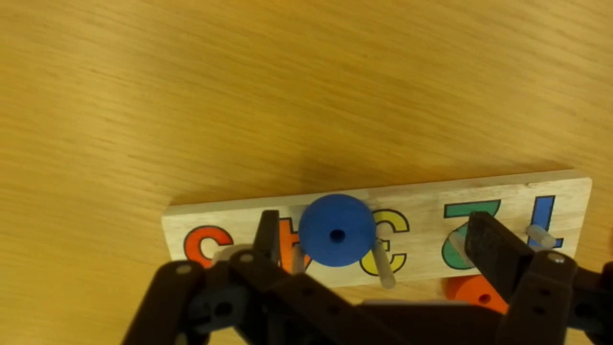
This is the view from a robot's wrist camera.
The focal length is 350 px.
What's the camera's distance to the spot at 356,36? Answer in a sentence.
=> I'd say 15.3cm.
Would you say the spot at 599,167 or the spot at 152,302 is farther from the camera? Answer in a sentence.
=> The farther one is the spot at 599,167.
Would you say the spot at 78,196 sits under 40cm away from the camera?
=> Yes.
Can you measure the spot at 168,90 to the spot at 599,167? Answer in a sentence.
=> That's roughly 21.7cm.
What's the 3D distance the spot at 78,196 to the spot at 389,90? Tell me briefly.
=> About 16.6cm, straight-line.
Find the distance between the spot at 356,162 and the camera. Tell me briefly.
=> About 17.7cm.
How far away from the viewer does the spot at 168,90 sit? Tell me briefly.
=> 16.1cm from the camera.
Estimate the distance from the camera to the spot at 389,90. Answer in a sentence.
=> Its depth is about 16.3cm.
